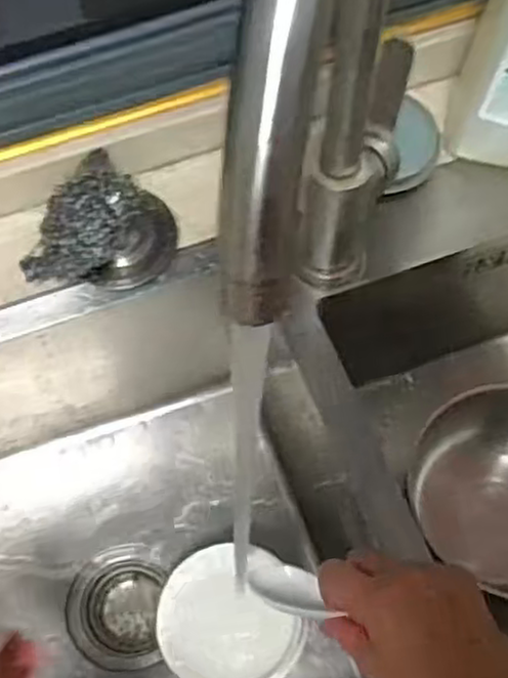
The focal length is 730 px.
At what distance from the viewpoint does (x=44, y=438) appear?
2.235ft

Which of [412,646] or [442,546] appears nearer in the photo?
[412,646]

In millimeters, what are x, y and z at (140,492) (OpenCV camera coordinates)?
(-106, 143, 668)

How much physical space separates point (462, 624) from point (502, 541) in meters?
0.287

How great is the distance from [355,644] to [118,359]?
0.370 m

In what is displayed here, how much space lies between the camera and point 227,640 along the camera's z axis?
0.539 meters

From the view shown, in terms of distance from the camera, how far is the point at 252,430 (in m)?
0.693

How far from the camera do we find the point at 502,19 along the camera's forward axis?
1.632 feet

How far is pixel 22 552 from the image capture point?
24.88 inches

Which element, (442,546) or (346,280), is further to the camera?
(442,546)

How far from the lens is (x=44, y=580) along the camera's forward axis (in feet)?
2.035

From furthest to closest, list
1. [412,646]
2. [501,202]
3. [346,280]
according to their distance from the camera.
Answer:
[501,202] → [346,280] → [412,646]

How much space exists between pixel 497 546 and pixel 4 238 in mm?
486

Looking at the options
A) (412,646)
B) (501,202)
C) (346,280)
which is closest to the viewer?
(412,646)

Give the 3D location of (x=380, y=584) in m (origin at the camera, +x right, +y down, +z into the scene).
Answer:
(0.071, 0.137, 0.396)

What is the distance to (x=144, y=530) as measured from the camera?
65.2 cm

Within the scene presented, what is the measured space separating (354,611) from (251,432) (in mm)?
311

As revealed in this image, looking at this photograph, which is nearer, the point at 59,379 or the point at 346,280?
the point at 346,280

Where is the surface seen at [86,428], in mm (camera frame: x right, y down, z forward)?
(-163, 87, 700)

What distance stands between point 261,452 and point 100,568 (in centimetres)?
18.4

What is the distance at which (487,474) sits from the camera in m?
0.655

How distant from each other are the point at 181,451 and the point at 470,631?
37.3 cm

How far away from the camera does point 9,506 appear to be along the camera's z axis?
2.188 ft
